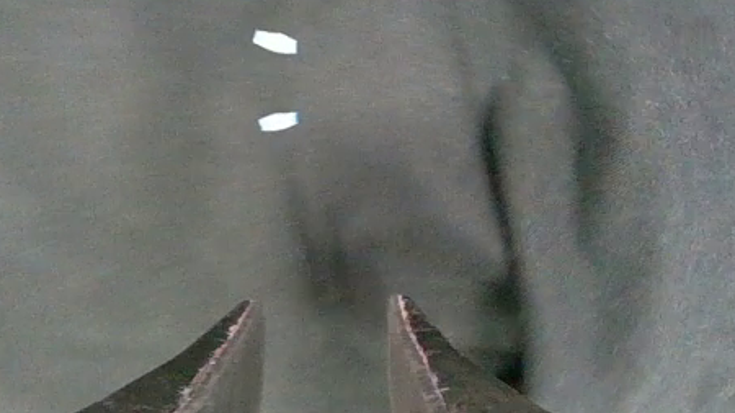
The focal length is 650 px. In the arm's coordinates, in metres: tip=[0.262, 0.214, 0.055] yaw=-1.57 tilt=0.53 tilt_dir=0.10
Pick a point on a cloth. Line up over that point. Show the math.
Cloth: pixel (330, 252)
Going straight down, the gripper lands at: (335, 263)
Offset right in the image ≈ -0.001 m
Offset up in the image ≈ 0.003 m
Image right, in the arm's axes = (cos(yaw), sin(yaw)) = (cos(-1.57), sin(-1.57)) = (0.001, -1.000)
Image up, in the arm's axes = (-sin(yaw), cos(yaw)) = (1.000, 0.001)
Move = offset right × image right + offset up × image up = -0.001 × (0.001, -1.000) + 0.003 × (1.000, 0.001) = (0.003, 0.001) m
Goal = tip + move = (0.262, 0.214) + (0.003, 0.001) = (0.265, 0.215) m
Distance to move = √(0.003² + 0.001²) = 0.003 m
Lined up already (within 0.02 m)? 0.003 < 0.02, so yes
